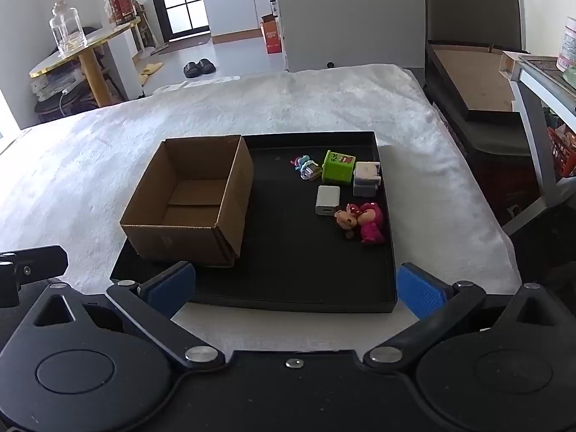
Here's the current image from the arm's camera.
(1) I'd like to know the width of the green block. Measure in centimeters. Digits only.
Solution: 4.9
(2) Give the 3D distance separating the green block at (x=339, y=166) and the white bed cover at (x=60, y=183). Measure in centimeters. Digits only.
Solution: 68.5
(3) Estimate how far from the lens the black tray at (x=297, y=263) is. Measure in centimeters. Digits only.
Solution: 41.8
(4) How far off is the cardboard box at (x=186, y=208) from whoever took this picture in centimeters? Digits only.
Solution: 50.2
